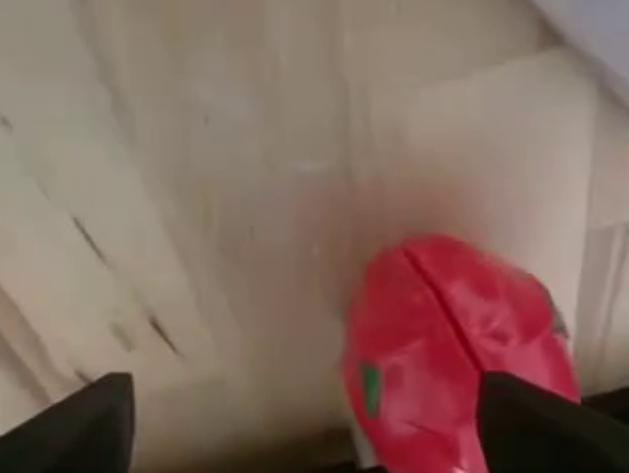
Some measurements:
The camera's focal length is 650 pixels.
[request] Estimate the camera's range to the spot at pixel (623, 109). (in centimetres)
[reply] 15 cm
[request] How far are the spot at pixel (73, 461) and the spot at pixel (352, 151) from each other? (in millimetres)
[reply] 88 mm
